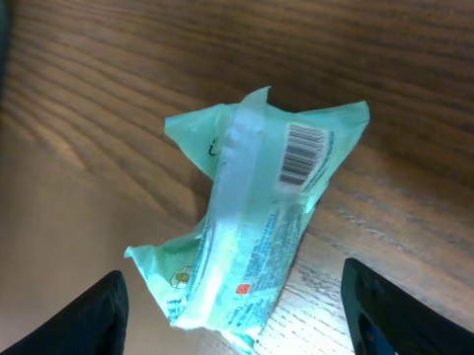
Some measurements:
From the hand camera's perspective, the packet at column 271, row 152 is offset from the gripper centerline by 30mm up.
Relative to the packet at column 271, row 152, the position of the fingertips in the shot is lower.
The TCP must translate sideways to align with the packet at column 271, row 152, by 17mm right.
